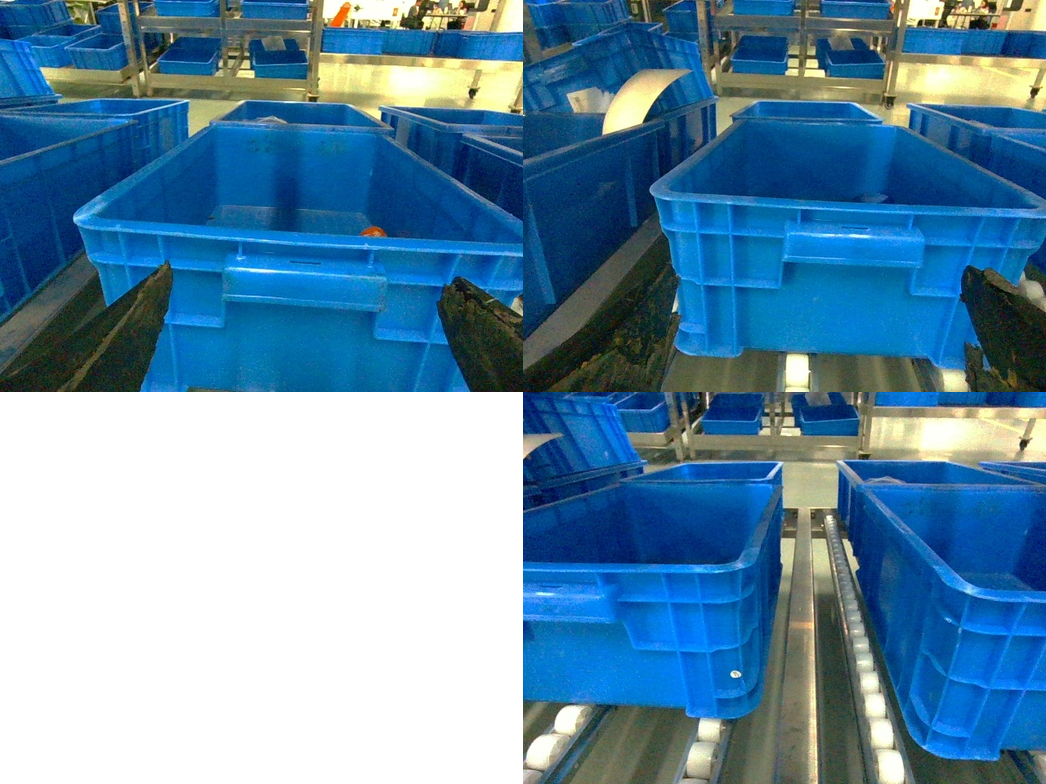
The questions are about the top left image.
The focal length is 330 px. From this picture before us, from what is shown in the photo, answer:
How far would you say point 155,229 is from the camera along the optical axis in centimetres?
20.6

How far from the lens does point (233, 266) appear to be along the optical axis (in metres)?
0.20

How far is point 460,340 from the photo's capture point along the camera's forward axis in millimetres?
90

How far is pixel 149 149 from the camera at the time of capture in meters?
0.75

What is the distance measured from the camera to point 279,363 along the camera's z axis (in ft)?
0.82

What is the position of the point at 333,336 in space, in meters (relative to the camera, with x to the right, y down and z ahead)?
(0.048, 0.095, 0.234)

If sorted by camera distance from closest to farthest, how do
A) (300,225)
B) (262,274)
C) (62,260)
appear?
1. (262,274)
2. (62,260)
3. (300,225)

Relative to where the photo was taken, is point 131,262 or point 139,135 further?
point 139,135

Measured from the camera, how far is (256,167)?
0.61 metres

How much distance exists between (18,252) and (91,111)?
2.582 ft

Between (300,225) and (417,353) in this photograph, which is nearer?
(417,353)

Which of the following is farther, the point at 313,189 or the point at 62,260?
the point at 313,189

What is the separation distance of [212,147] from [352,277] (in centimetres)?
43.9

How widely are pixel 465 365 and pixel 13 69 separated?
1.21m

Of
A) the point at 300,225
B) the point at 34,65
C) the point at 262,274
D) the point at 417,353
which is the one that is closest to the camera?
the point at 262,274

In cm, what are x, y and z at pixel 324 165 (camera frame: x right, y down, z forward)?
(10.7, -7.0, 60.6)

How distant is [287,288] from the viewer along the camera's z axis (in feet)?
0.67

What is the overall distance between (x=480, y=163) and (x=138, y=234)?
563mm

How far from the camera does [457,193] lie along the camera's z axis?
30.8cm

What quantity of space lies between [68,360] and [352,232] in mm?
541

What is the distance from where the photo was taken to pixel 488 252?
7.74 inches

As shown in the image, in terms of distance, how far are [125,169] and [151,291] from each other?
0.58m

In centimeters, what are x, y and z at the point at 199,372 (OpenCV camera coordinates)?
(-5.4, 13.5, 26.1)
